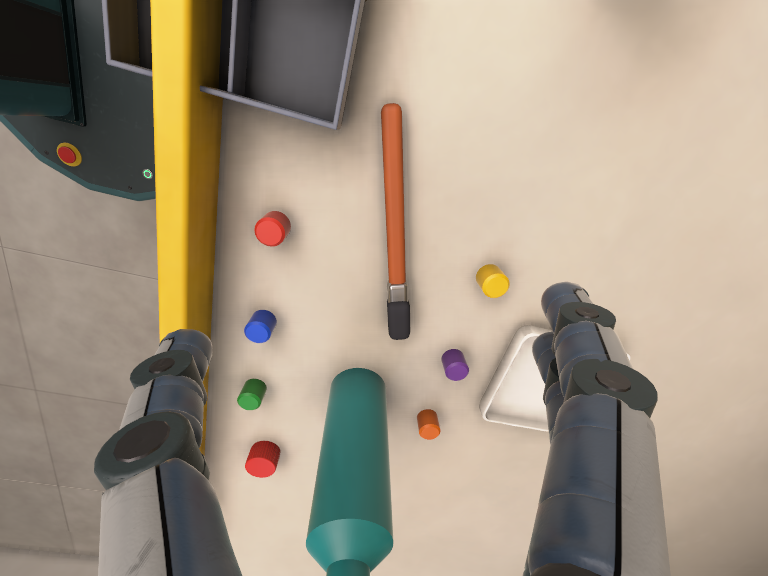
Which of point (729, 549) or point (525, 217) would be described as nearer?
point (525, 217)

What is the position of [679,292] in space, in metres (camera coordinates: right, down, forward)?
(0.265, 0.004, 0.303)

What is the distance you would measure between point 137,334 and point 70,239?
368mm

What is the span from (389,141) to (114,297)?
1.305m

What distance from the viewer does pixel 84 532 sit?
1.723 meters

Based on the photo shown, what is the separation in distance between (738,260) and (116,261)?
1.417 meters

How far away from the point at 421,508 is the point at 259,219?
15.87 inches

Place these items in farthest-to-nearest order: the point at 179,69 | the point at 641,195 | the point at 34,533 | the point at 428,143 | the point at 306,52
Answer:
the point at 34,533
the point at 641,195
the point at 428,143
the point at 306,52
the point at 179,69

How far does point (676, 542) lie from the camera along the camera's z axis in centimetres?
48.7

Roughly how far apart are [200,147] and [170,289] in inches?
3.86

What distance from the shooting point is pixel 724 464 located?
16.22 inches

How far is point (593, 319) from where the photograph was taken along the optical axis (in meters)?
0.089

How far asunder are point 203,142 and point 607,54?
0.878 feet

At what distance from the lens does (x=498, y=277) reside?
0.875 feet

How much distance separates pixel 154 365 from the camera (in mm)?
94

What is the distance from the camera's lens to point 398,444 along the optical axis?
1.242 feet

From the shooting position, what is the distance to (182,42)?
0.174 meters

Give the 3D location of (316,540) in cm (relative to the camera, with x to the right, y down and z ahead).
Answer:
(-4.1, 15.4, 20.6)

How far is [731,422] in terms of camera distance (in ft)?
1.245

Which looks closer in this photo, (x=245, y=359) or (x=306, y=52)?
(x=306, y=52)

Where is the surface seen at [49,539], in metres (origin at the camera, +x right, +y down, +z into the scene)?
(-1.724, 1.297, 1.740)

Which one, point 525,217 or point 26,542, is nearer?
point 525,217

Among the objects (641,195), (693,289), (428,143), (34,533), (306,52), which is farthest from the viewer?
(34,533)
